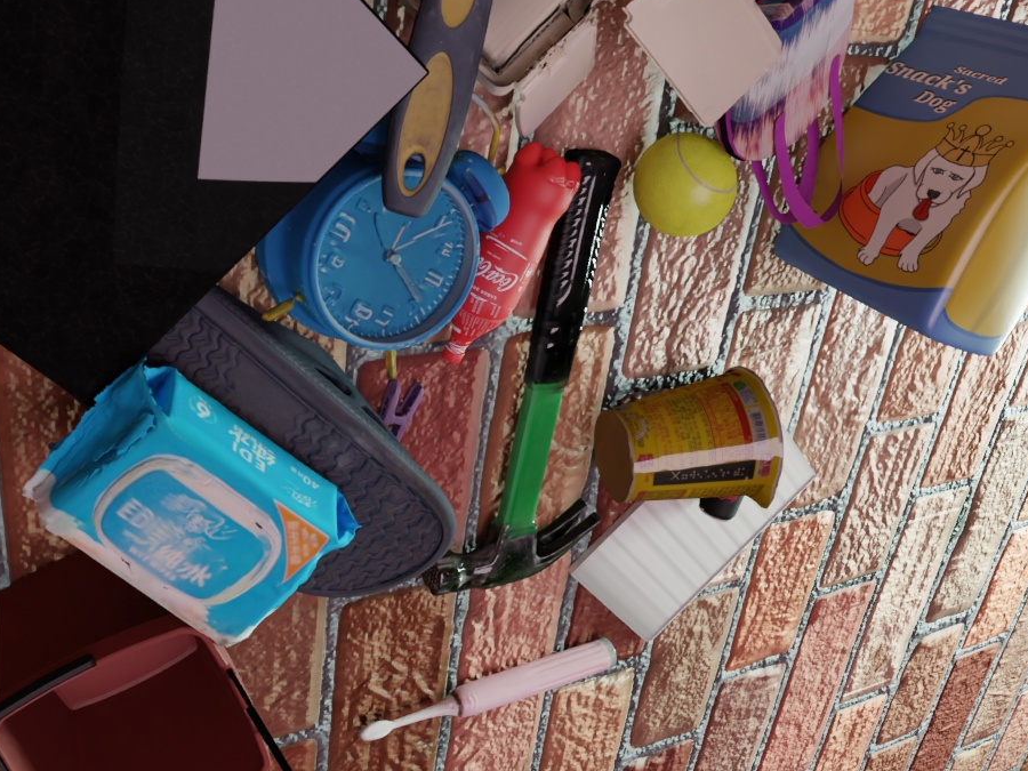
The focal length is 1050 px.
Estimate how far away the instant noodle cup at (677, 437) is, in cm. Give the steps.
Edge pixels: (593, 437), (783, 437)
True span across the line of sight ≈ 13.8 cm
Span in the image = 783 − 593 = 190 px
Distance = focal length × true span / span in the image = 1050 × 13.8 / 190 = 76.3 cm
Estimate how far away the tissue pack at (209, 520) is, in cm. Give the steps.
Edge pixels: (80, 419), (304, 583)
True span across the line of sight ≈ 13.8 cm
Span in the image = √((304 − 80)² + (583 − 419)²) = 278 px
Distance = focal length × true span / span in the image = 1050 × 13.8 / 278 = 52.1 cm
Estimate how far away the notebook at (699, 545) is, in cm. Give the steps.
Edge pixels: (611, 611), (790, 436)
True span across the line of sight ≈ 20.9 cm
Span in the image = √((790 − 611)² + (611 − 436)²) = 250 px
Distance = focal length × true span / span in the image = 1050 × 20.9 / 250 = 87.8 cm
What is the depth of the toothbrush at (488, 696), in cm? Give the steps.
Edge pixels: (359, 735), (615, 652)
True span across the line of sight ≈ 21.4 cm
Span in the image = √((615 − 359)² + (735 − 652)²) = 269 px
Distance = focal length × true span / span in the image = 1050 × 21.4 / 269 = 83.5 cm
